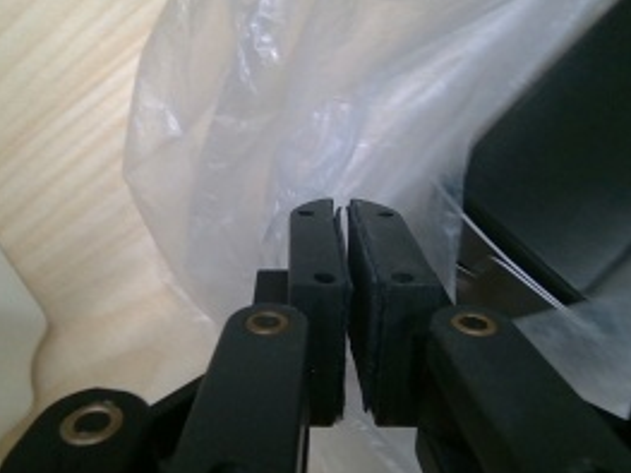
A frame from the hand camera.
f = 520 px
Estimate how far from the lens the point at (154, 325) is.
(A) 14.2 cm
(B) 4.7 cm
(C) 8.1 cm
(A) 14.2 cm
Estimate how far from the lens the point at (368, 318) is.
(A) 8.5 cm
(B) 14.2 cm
(A) 8.5 cm
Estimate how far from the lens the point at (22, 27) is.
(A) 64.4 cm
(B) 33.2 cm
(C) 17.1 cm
(C) 17.1 cm
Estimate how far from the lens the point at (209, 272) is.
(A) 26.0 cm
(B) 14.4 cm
(B) 14.4 cm
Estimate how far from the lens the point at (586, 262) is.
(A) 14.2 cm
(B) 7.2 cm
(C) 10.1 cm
(C) 10.1 cm
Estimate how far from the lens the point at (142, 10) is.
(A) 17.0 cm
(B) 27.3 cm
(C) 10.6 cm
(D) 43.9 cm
(A) 17.0 cm
